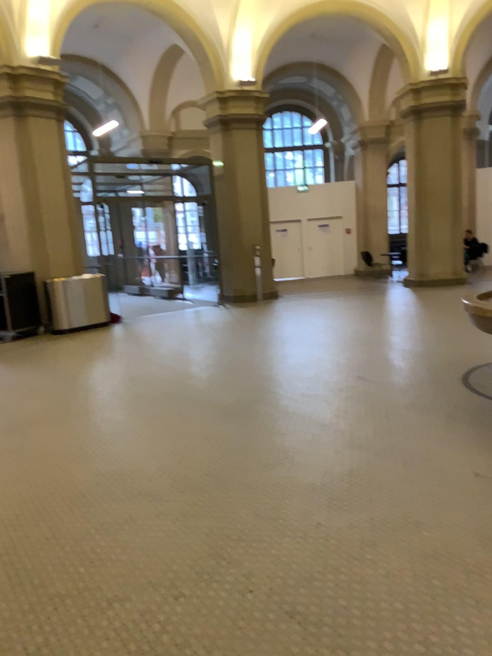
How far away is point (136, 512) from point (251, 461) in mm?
912

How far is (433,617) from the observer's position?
6.90 feet

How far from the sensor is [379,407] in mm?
4547

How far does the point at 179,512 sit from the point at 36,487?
1.08m

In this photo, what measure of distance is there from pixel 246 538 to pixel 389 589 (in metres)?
0.76

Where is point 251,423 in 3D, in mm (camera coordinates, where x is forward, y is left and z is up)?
(4449, -34, -794)

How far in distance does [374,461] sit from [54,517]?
78.2 inches

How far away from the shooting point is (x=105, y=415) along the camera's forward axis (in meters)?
4.85

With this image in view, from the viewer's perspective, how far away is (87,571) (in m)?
2.56

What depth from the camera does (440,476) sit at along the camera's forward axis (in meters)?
3.25

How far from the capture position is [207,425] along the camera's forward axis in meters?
4.45

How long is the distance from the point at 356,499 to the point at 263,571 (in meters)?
0.81

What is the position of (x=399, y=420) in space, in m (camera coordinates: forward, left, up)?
(4.22, -1.19, -0.73)

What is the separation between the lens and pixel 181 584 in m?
2.41

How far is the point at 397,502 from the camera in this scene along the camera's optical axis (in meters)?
2.99

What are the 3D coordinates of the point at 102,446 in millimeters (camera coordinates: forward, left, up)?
(4133, 1101, -913)

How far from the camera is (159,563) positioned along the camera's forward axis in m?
2.57
